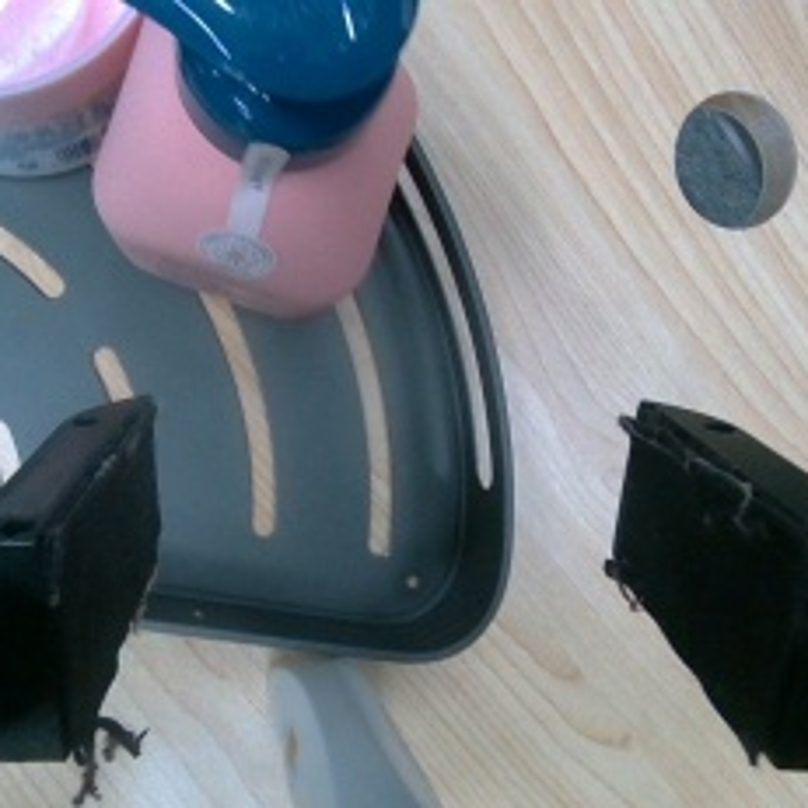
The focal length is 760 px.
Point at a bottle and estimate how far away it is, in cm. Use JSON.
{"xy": [267, 113], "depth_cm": 11.8}
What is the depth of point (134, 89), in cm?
15.6
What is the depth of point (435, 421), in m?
0.262
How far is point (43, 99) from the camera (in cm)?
17.9
